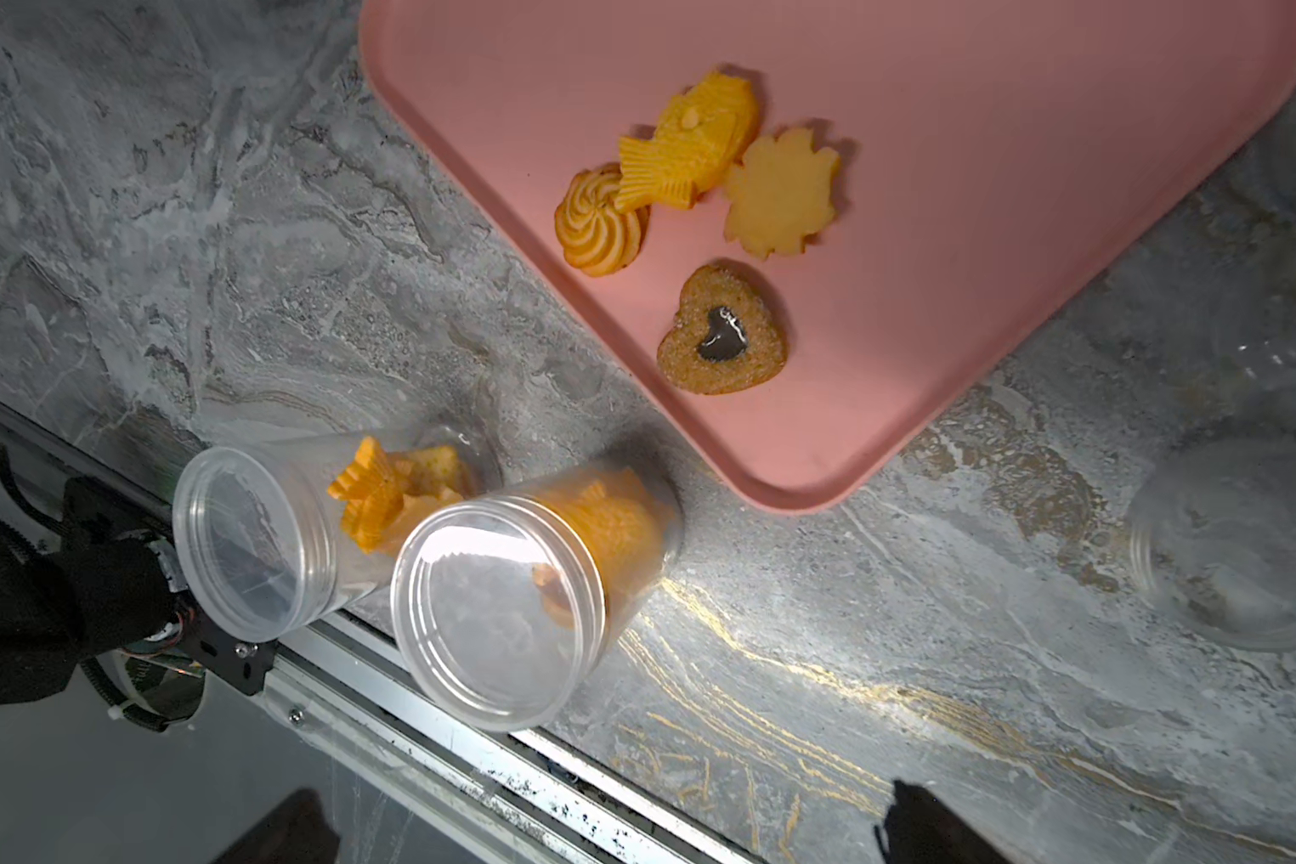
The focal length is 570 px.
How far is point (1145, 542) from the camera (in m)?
0.21
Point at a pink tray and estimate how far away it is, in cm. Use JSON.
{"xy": [1021, 129], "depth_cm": 20.0}
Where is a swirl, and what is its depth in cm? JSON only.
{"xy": [602, 235], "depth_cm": 24.4}
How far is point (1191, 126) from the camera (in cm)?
18.5
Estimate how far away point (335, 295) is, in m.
0.32
